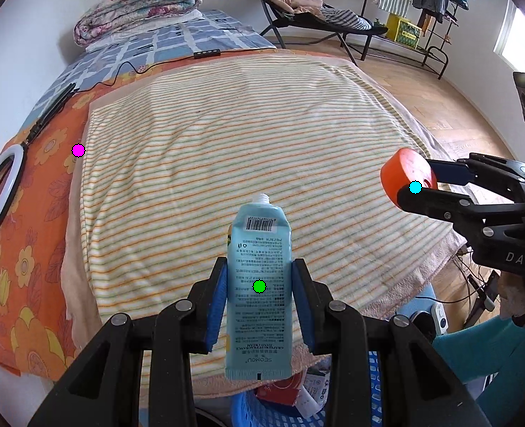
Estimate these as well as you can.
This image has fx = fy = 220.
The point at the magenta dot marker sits 0.270 m from the camera.
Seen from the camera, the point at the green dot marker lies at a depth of 0.112 m.
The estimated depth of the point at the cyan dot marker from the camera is 0.117 m.
